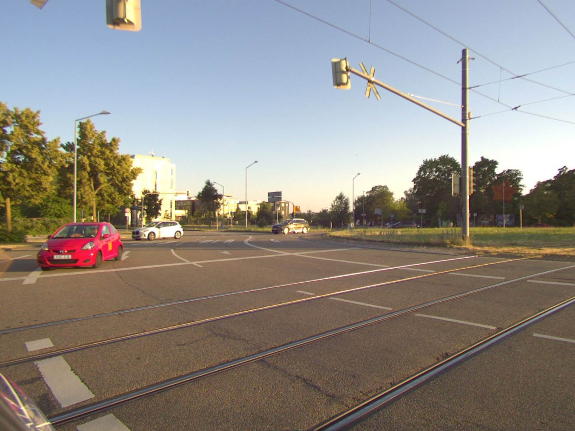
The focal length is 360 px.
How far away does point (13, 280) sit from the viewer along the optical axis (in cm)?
935

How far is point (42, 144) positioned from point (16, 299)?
22058 mm

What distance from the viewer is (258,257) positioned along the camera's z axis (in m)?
13.7

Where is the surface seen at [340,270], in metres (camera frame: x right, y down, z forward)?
(1.52, 1.50, 10.11)

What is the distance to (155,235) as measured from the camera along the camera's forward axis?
29816mm

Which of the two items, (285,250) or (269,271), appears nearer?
(269,271)

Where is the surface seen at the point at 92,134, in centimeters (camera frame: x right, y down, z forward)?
(-1764, -717, 3304)

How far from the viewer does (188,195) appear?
171 feet

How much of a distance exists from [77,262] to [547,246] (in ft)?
61.9

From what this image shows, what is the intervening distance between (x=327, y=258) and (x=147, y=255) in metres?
7.68

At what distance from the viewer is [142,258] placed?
46.8 feet

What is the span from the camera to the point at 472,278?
329 inches

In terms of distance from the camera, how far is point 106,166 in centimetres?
3353

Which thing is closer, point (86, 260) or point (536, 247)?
point (86, 260)

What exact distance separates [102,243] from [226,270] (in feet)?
15.8

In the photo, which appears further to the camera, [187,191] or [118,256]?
[187,191]

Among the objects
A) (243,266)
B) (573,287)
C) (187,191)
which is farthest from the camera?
(187,191)

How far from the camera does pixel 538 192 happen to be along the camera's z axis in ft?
207

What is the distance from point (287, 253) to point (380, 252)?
3907mm

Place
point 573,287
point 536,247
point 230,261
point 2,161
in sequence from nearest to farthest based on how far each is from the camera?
1. point 573,287
2. point 230,261
3. point 536,247
4. point 2,161

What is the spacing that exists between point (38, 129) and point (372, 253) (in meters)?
23.7

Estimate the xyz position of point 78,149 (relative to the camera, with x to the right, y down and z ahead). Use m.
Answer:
(-18.82, -5.80, 32.93)

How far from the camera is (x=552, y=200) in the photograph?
200ft
